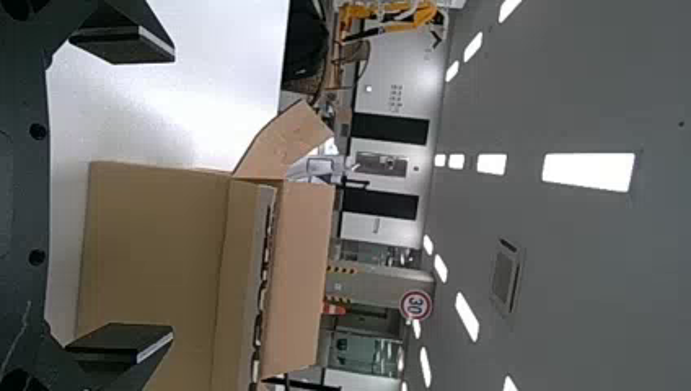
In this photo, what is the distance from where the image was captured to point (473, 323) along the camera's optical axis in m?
5.215

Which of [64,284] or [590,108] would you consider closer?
[64,284]

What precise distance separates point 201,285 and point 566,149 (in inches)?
147.39

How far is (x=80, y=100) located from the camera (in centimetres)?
26.5

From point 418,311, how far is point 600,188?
3.064 m

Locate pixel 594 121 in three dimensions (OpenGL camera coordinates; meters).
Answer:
(2.054, 0.604, -2.894)

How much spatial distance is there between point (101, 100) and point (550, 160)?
153.31 inches

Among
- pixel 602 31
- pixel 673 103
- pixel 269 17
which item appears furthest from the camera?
pixel 602 31

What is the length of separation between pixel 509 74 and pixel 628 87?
107.57 inches

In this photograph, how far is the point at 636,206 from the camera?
7.545 feet

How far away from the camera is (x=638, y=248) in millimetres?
2244

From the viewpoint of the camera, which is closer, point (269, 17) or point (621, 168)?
point (269, 17)

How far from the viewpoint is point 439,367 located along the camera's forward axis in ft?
22.731

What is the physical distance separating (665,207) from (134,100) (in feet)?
8.987

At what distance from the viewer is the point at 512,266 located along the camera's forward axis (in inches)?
160.04

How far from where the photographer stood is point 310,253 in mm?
403

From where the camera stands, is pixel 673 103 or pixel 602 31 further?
pixel 602 31

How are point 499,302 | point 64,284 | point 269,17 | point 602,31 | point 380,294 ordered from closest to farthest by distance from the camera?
point 64,284 < point 269,17 < point 602,31 < point 499,302 < point 380,294

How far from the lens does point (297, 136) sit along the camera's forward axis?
0.319 m

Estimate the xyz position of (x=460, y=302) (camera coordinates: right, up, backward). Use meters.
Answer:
(1.945, -1.839, -5.975)

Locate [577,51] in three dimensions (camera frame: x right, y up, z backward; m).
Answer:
(2.184, 1.349, -3.291)

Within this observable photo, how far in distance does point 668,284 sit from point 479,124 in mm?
4628

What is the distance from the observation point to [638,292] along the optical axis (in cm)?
220.0
